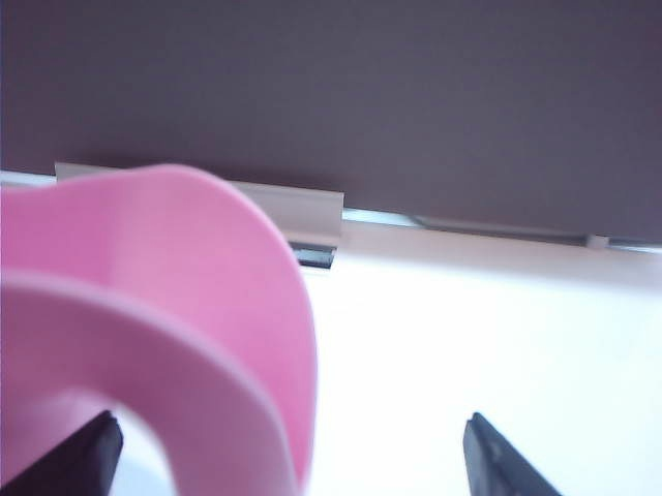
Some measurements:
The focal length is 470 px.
50 centimetres — is point (529, 444) closer than that to the camera? yes
Please tell me the depth of point (588, 57) as seen from the camera. I need it in cm. 49.6 centimetres
Compute the norm of the vector from point (642, 295) to point (529, 444). I need it in cm. 30.1 centimetres
For this image, determine the depth of point (263, 48). I need it in cm. 53.6 centimetres
Is the distance from the camera to point (579, 481) smaller than the distance from the camera to point (642, 295)? yes
need distance point (539, 233) to point (263, 48)
I need it in cm. 41.4 centimetres
